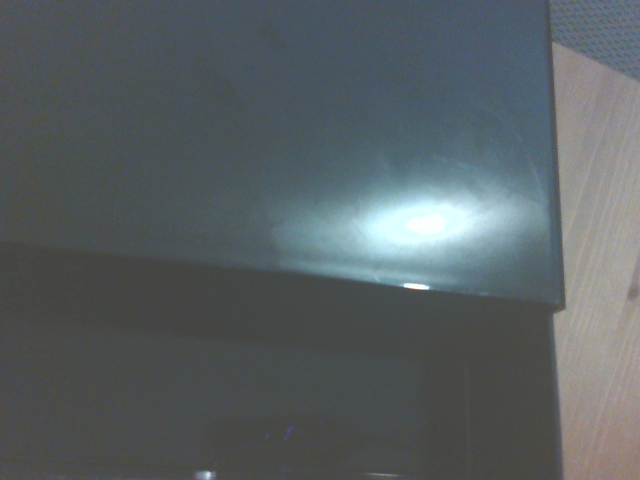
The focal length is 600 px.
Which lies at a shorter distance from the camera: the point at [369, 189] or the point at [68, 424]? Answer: The point at [369, 189] is the nearer one.
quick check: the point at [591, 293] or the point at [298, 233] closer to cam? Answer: The point at [298, 233] is nearer.
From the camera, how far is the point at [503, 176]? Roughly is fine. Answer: It's about 0.17 m away.
